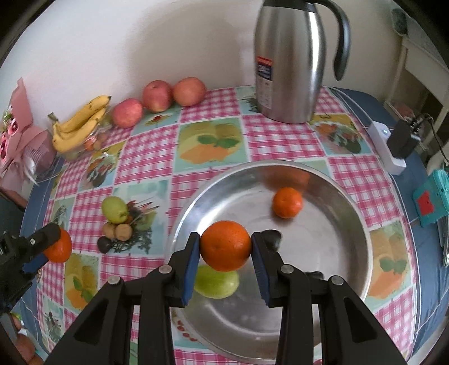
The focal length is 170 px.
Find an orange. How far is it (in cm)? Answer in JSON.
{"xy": [225, 243], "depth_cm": 10.6}
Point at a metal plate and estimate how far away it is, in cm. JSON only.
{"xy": [326, 238], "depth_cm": 18.1}
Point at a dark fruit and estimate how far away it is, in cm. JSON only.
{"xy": [105, 243], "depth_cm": 20.2}
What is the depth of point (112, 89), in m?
0.32
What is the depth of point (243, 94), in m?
0.35
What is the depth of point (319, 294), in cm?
6.2
